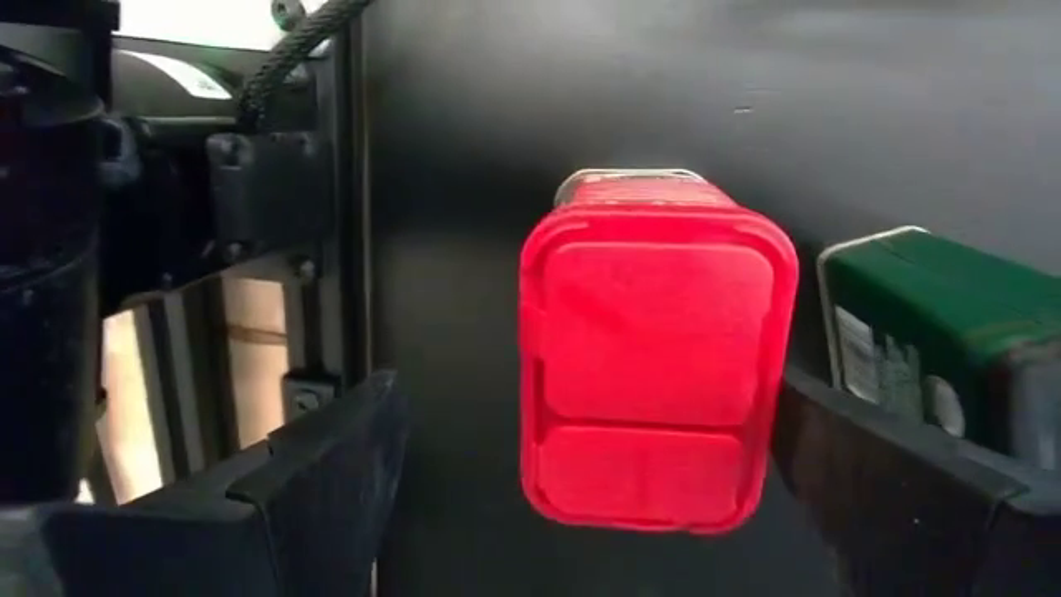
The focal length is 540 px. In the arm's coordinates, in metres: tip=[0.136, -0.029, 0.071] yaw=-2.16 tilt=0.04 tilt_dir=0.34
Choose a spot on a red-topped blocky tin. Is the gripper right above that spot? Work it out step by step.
Red-topped blocky tin: at (654, 373)
Spot straight below the gripper: (584, 397)
Error right in the picture ≈ 0.011 m
Error up in the picture ≈ 0.013 m
Picture right, in the arm's axes = (cos(yaw), sin(yaw)) = (cos(-2.16), sin(-2.16)) = (-0.556, -0.831)
Picture up, in the arm's axes = (-sin(yaw), cos(yaw)) = (0.831, -0.556)
Move = error right * picture right + error up * picture up = 0.011 * (-0.556, -0.831) + 0.013 * (0.831, -0.556) = (0.005, -0.016) m
New position = tip + move = (0.136, -0.029) + (0.005, -0.016) = (0.141, -0.045) m
Length of the move = sqrt(0.005^2 + (-0.016)^2) = 0.017 m
Lined up (within 0.02 m)? 0.017 < 0.02, so yes
